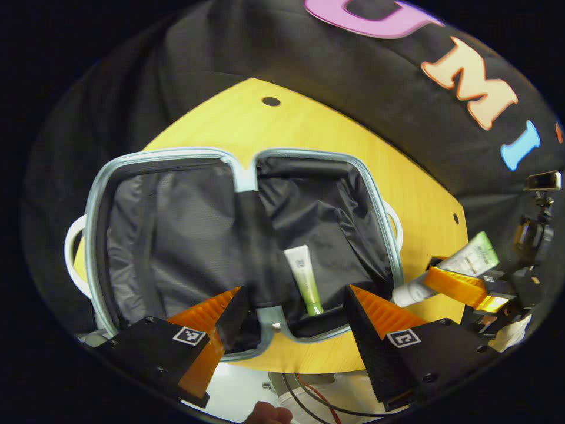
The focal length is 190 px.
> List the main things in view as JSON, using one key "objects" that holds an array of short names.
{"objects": ["open case with black lining", "white and green tubes", "yellow wooden table", "orange and black gripper fingers", "second gripper on the right", "black fabric backdrop", "colourful letters", "cables"]}
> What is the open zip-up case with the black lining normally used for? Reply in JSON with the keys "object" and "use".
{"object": "open zip-up case", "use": "storing and carrying belongings"}
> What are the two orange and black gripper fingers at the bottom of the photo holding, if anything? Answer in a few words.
Nothing, they are open.
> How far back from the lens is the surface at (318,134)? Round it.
0.44 m from the camera.
